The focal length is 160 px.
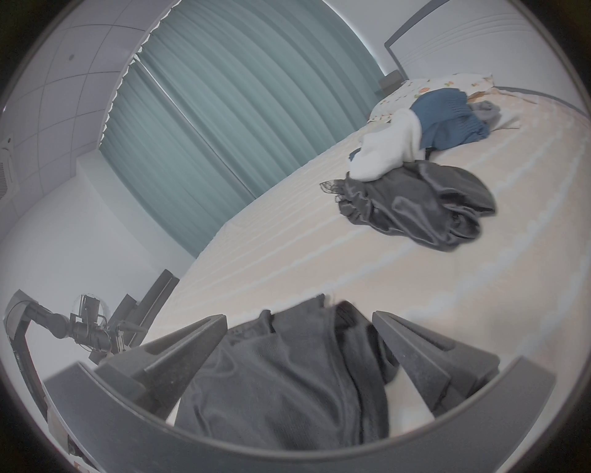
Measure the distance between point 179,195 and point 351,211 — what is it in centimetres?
220.6

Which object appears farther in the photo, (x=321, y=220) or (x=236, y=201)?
(x=236, y=201)

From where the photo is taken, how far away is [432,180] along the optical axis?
149mm

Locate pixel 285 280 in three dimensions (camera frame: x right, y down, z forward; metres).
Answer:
(-0.016, 0.077, 0.273)

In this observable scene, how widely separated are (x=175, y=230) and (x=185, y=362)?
2708mm

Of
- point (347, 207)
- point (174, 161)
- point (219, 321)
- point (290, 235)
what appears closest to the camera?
point (219, 321)

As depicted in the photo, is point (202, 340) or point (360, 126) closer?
point (202, 340)

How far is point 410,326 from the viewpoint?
64mm

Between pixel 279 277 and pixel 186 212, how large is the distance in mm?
2183

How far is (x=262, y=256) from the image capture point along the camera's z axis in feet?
1.33

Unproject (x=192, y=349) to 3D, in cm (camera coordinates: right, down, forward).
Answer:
(-4.7, 5.1, 5.5)

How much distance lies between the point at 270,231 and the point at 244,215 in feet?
2.26

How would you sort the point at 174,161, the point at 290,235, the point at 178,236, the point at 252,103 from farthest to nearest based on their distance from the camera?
the point at 178,236 → the point at 174,161 → the point at 252,103 → the point at 290,235

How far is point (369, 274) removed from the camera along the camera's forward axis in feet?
0.59

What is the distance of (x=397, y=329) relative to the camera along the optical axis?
6.5cm

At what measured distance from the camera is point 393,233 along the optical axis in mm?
192

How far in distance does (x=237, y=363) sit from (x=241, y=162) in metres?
1.66

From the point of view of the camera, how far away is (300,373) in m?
0.12

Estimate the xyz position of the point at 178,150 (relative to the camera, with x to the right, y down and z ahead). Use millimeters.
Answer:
(-1287, -954, 1390)

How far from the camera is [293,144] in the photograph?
4.398 feet

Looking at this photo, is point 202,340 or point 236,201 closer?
point 202,340

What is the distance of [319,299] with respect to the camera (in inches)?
7.23

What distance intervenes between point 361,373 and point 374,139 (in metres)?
0.32
